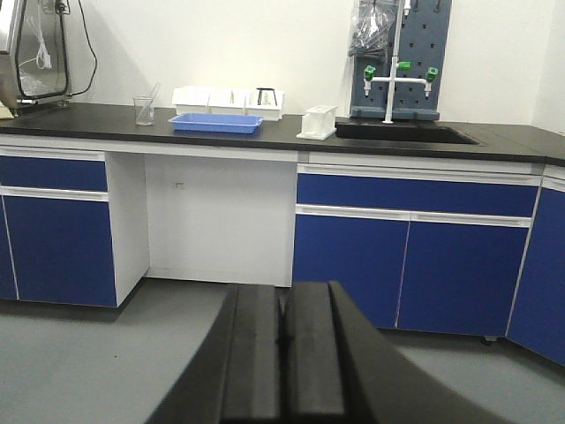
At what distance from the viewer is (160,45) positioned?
6.818ft

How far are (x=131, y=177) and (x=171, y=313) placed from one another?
1.910 ft

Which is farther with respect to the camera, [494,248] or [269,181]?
[269,181]

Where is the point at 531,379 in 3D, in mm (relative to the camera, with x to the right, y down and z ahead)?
(839, 606, 1486)

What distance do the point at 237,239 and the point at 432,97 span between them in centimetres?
110.0

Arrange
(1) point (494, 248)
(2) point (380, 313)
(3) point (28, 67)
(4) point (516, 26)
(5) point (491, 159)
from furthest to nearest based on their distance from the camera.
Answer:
(4) point (516, 26) → (3) point (28, 67) → (2) point (380, 313) → (1) point (494, 248) → (5) point (491, 159)

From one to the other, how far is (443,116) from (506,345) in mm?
1037

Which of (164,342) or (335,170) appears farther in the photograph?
(164,342)

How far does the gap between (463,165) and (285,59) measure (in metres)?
1.005

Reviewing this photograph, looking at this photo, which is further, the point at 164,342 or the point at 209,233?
the point at 209,233

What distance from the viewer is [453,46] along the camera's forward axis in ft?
6.505

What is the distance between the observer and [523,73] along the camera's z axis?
1.994 meters

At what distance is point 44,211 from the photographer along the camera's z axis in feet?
5.236

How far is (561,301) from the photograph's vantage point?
1.415m

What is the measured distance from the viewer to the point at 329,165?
57.28 inches

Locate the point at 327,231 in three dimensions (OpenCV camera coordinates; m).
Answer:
(0.159, 0.114, 1.528)

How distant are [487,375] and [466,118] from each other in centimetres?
114.8

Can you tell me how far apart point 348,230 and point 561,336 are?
76.2cm

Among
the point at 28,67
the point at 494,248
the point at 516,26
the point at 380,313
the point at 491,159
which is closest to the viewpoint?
the point at 491,159

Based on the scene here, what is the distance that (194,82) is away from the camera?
211.8cm

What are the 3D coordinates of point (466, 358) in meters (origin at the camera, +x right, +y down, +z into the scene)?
(0.666, 0.572, 1.592)

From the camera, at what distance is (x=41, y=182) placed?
1.563 metres

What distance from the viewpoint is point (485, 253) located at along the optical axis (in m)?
1.501
